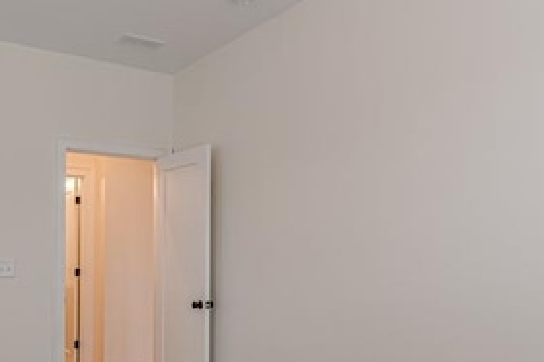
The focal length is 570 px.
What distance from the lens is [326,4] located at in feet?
10.8

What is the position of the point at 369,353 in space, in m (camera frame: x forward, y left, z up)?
(2.78, -0.49, -0.87)

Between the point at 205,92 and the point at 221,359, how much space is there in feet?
6.50

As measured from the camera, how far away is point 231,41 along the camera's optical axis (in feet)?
13.4

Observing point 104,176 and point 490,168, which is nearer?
point 490,168

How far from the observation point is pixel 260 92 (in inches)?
149

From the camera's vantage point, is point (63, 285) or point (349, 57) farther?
point (63, 285)

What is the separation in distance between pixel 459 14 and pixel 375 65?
50cm

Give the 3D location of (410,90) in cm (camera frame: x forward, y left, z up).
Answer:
(276, -64, 41)

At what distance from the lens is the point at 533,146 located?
2.24 m

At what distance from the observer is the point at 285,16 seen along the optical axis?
11.8ft

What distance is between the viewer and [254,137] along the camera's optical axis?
380 centimetres

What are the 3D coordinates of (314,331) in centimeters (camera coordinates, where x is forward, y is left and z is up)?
(313, -24, -86)

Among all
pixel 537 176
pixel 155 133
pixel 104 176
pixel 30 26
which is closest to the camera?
pixel 537 176

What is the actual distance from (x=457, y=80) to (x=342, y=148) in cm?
74

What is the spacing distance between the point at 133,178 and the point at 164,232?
147 cm

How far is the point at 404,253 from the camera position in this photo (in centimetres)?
267

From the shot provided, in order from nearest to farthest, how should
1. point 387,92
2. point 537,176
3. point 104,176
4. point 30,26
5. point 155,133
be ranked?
point 537,176 → point 387,92 → point 30,26 → point 155,133 → point 104,176

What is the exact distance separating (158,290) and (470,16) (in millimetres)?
3077

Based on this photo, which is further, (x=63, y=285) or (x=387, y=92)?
(x=63, y=285)

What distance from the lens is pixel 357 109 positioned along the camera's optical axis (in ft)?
9.94

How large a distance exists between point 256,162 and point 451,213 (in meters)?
1.56

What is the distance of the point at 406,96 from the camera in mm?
2774
